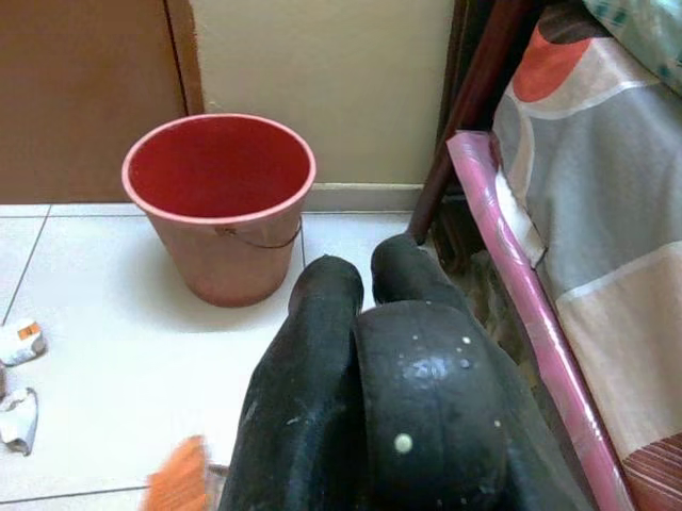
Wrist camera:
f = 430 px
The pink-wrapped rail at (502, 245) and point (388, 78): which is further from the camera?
point (388, 78)
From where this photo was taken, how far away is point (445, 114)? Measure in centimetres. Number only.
79.9
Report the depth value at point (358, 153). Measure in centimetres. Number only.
90.1
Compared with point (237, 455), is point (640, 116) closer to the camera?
no
